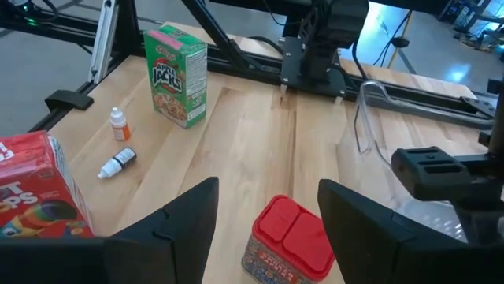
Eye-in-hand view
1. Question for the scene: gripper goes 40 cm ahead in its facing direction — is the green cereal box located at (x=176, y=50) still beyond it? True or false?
false
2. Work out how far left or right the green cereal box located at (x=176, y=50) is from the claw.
Roughly 9.9 cm left for the green cereal box located at (x=176, y=50).
